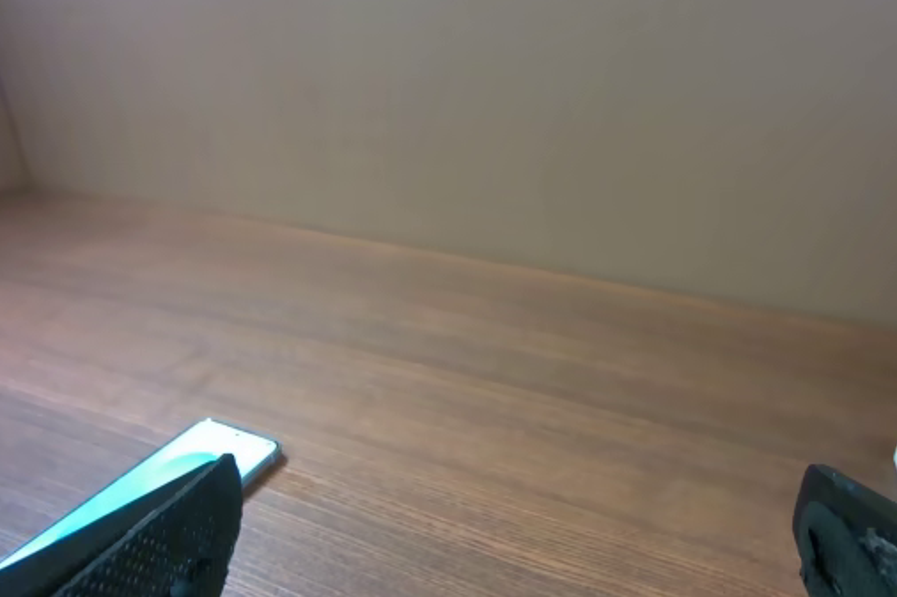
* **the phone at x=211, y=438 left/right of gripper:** Left
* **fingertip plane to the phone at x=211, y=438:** 0.220 metres
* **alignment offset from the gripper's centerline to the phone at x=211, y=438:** 0.200 metres to the left, then 0.175 metres down
